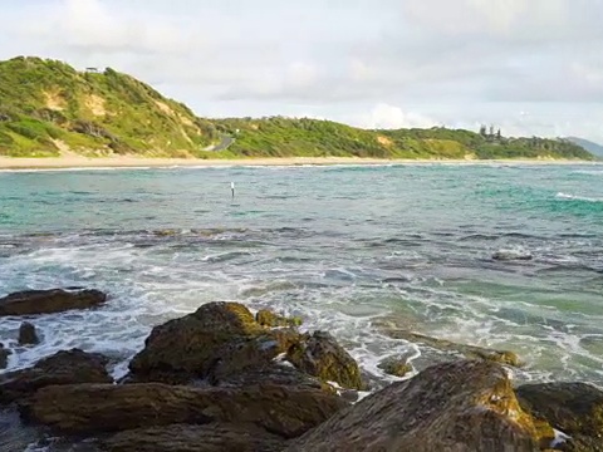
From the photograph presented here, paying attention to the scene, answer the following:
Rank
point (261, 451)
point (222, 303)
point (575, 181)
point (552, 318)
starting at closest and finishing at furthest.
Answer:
point (261, 451)
point (222, 303)
point (552, 318)
point (575, 181)

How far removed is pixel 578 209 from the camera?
110 ft

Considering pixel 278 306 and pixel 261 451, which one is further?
pixel 278 306

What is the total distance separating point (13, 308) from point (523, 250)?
48.9 ft

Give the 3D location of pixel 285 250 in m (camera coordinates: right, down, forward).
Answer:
(-0.50, 0.79, 20.16)

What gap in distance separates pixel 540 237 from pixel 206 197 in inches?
930

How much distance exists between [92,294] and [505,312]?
8363 millimetres

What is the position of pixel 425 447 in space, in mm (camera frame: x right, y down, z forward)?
(789, 1414, 4013)

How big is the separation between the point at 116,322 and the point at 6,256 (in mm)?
8615

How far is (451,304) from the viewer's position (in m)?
13.1

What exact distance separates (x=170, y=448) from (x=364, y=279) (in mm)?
10184

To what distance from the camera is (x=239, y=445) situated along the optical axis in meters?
5.92

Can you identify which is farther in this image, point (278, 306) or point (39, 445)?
point (278, 306)

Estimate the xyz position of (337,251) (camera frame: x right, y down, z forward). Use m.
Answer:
(1.14, 0.82, 20.00)

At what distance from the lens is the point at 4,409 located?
24.3ft

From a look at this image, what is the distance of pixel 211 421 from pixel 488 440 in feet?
10.8

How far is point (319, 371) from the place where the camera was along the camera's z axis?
7.98m

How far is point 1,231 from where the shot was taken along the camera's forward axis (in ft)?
79.3

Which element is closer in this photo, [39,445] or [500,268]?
[39,445]

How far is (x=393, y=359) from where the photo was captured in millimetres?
9604

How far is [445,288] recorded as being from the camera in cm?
1458

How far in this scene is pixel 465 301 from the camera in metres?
13.3

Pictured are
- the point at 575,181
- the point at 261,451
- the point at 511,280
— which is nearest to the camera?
the point at 261,451
